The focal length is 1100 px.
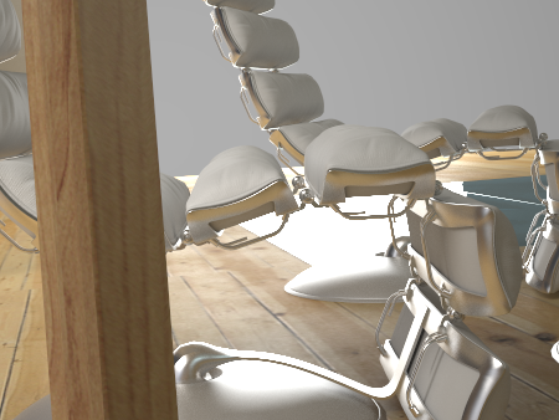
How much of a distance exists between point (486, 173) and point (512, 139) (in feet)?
12.6

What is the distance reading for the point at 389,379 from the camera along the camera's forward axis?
64.6 inches

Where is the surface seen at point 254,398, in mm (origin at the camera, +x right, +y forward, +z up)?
(-35, 1475, -243)

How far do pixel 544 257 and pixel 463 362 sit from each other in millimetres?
1087

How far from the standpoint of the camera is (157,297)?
849mm

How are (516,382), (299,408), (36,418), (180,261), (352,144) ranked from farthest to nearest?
(180,261) > (516,382) > (299,408) > (352,144) > (36,418)

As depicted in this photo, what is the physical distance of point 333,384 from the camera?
5.20 feet

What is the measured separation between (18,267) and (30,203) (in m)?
0.05

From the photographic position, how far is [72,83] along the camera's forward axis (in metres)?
0.79

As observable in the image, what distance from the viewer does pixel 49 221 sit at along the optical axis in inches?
30.4

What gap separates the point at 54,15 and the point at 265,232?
3.16 m

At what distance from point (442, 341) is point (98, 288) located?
27.3 inches

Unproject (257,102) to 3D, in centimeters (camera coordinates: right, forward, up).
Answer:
(-5, 244, 24)

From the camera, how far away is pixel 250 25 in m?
2.48

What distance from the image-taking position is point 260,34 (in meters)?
2.52

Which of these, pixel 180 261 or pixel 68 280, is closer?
pixel 68 280

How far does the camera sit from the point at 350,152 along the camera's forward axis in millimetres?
1293

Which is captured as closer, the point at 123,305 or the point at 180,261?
the point at 123,305

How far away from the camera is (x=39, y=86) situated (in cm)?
76

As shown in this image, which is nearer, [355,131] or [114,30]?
[114,30]

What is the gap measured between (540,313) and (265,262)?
1094mm

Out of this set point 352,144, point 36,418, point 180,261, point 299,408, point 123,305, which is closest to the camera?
point 36,418

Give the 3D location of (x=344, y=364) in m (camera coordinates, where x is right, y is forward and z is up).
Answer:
(0.10, 1.88, -0.25)
